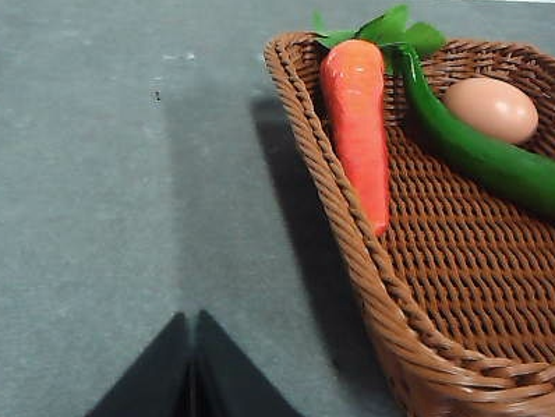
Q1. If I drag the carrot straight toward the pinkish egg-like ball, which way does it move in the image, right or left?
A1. right

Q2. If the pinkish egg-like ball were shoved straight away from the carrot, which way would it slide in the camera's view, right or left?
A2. right

